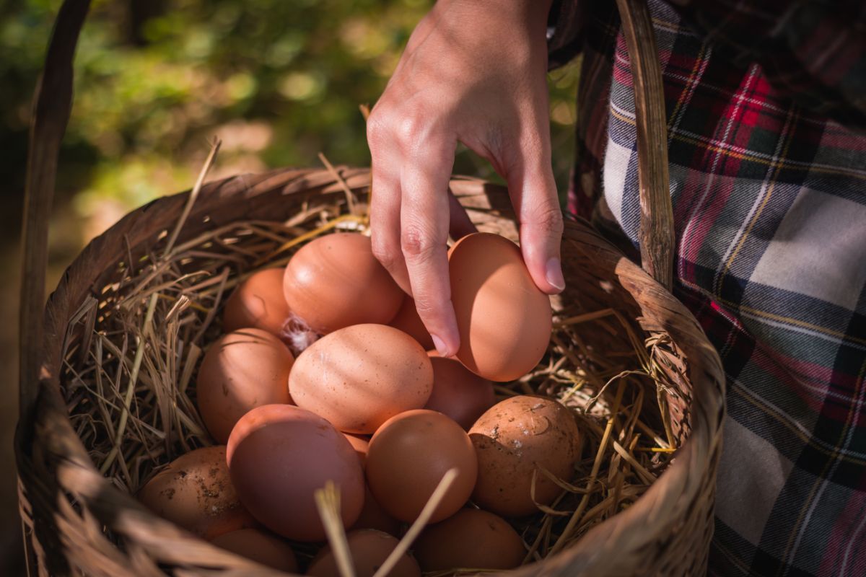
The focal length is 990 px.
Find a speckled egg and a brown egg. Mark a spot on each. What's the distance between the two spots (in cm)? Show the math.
Speckled egg: at (361, 376), depth ~ 36.8 cm
Brown egg: at (497, 307), depth ~ 36.3 cm
Gap in the image plane ~ 5.6 cm
Depth gap = 36.8 - 36.3 = 0.5 cm
Straight-line distance = sqrt(gap in the image plane**2 + depth gap**2) = sqrt(5.6**2 + 0.5**2) = 5.6 cm
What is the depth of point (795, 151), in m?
0.352
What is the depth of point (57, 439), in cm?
29.4
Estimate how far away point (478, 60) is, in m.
0.355
